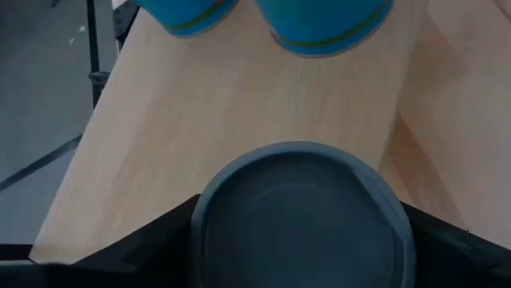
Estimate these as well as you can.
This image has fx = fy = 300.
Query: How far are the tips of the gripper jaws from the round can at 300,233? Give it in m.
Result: 0.025 meters
